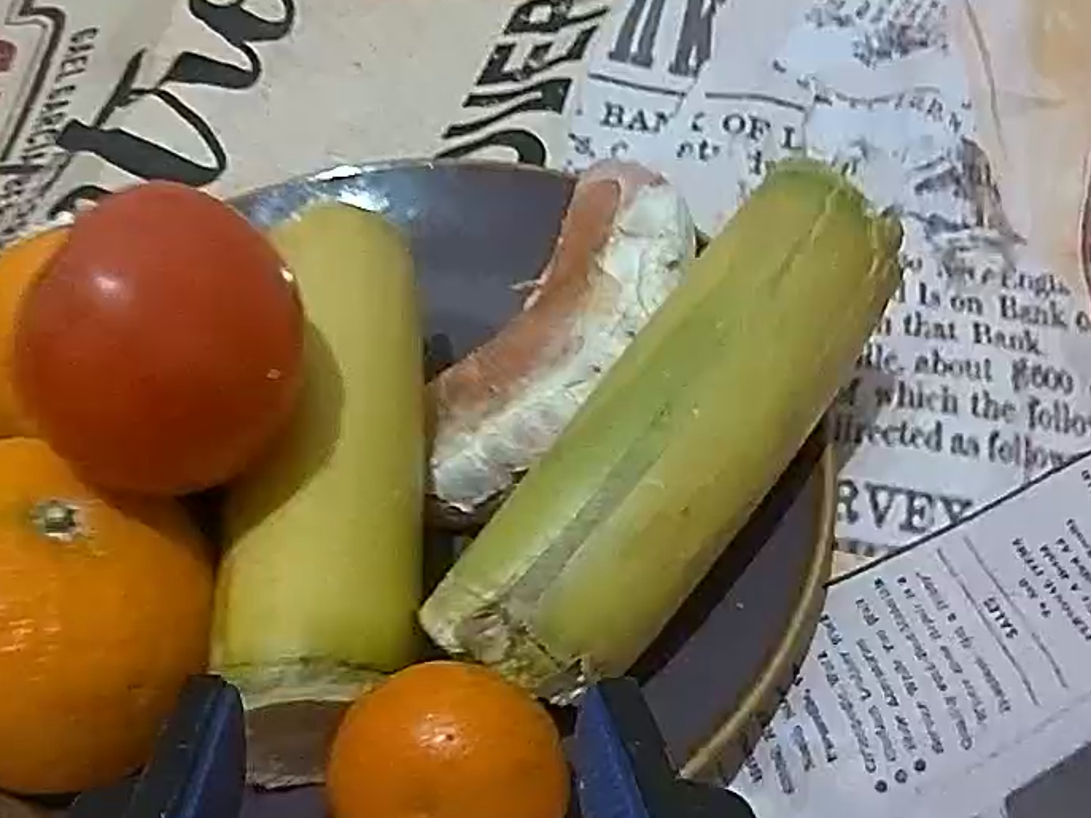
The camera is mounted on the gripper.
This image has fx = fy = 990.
<question>How far back from the lens is the small orange @ (x=444, y=767) in cm? Use a full sentence.</question>
<answer>From where the picture was taken, the small orange @ (x=444, y=767) is about 12.8 cm away.</answer>
<question>Could a parallel gripper set to 7.7 cm close around the red tomato @ (x=161, y=338)?</question>
<answer>Yep.</answer>
<question>please estimate depth for the green corn husk @ (x=727, y=381)
Measure in cm. Use a full sentence.</question>
<answer>From the look of it, the green corn husk @ (x=727, y=381) is 15.4 cm from the camera.</answer>
